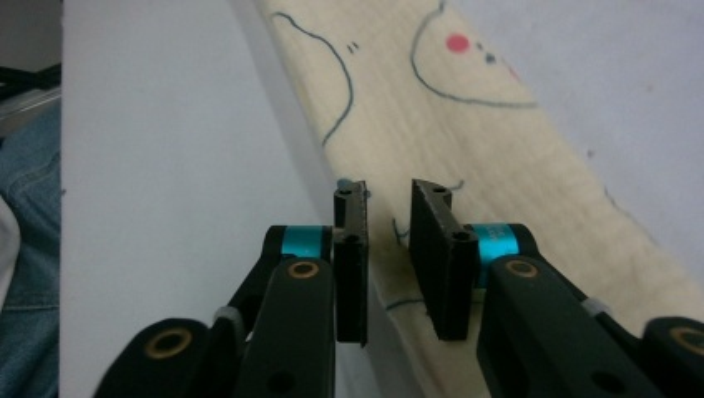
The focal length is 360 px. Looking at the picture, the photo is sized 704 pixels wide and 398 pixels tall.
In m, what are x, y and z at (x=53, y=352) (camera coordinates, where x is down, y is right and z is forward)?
(0.098, -0.190, 0.229)

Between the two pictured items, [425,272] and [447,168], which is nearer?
[425,272]

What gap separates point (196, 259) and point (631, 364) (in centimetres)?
12.6

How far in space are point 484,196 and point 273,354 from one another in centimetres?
7.6

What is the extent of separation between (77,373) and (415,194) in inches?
5.08

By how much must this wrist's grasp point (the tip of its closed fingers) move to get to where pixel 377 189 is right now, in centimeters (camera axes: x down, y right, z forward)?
(-0.9, 0.0, 0.4)

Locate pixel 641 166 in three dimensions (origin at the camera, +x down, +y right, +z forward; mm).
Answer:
(-10, 93, 115)

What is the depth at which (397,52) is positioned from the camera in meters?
0.157

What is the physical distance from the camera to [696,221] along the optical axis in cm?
10.5

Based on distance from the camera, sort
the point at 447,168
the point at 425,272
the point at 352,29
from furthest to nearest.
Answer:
the point at 352,29
the point at 447,168
the point at 425,272

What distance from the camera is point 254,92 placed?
164 mm

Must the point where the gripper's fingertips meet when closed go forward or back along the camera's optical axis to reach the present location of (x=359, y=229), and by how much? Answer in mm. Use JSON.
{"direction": "back", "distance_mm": 34}

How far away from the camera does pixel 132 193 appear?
6.02 inches

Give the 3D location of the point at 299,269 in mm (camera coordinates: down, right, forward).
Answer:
(14, -10, 69)

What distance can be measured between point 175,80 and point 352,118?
4.02 inches

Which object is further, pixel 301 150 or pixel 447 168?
pixel 301 150

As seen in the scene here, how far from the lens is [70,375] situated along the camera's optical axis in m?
0.123

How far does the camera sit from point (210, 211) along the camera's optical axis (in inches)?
5.52

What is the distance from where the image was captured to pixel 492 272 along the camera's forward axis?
0.068 m

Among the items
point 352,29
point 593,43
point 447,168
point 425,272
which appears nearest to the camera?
point 425,272

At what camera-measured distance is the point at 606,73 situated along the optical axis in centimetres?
13.3

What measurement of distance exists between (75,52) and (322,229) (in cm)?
22.0

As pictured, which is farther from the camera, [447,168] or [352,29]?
[352,29]

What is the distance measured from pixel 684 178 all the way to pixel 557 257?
59mm

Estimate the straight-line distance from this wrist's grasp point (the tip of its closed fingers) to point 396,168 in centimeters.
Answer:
2.0

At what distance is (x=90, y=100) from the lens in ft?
0.616

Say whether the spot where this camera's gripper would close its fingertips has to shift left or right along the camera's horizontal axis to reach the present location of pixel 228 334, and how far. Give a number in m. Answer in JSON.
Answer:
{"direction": "left", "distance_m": 0.029}
